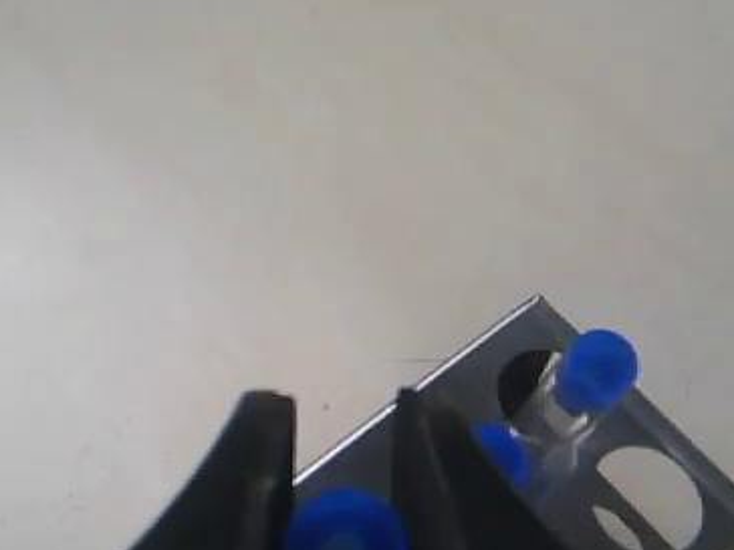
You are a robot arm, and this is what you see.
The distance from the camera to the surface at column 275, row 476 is 96 millimeters.
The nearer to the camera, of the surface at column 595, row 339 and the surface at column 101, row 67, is the surface at column 595, row 339.
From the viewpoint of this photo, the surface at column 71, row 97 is 358 millimeters away.
